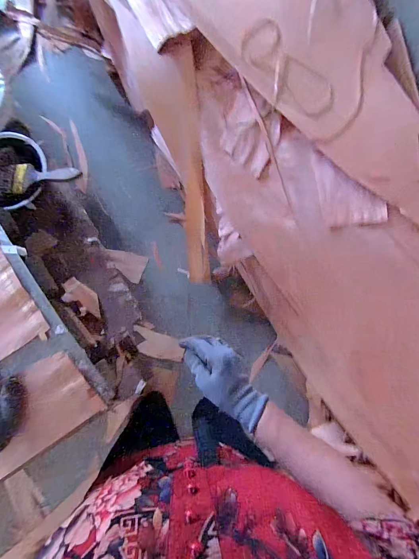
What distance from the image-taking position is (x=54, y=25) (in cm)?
131.0

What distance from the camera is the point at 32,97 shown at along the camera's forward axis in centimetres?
131.6

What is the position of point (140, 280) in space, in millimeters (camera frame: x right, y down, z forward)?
(-312, 3, 1243)

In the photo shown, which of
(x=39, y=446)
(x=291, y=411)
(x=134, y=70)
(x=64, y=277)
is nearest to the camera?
(x=39, y=446)

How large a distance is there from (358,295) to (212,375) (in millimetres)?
691

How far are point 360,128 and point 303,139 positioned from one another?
15.6cm

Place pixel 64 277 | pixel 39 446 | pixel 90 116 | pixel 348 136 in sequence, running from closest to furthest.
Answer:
pixel 39 446
pixel 64 277
pixel 348 136
pixel 90 116

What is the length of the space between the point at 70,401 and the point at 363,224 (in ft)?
2.804

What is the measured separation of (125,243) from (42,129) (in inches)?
27.22

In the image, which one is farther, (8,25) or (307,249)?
(8,25)

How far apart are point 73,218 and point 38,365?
1.076ft

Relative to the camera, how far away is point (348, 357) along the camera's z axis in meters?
0.953

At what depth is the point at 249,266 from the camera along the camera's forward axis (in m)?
1.025

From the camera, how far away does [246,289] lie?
1.234 metres

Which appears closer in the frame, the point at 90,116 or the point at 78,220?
the point at 78,220

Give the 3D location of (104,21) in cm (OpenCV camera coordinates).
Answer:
(-39.5, -97.0, 103.8)

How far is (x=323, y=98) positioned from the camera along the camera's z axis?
81.9 centimetres

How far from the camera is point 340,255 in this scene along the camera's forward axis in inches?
34.34

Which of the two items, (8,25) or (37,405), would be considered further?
(8,25)

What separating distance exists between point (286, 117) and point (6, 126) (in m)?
0.749

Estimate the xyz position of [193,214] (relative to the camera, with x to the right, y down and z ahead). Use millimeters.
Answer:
(-62, -258, 1088)

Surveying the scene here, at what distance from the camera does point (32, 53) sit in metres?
1.363

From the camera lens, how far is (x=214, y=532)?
0.217m
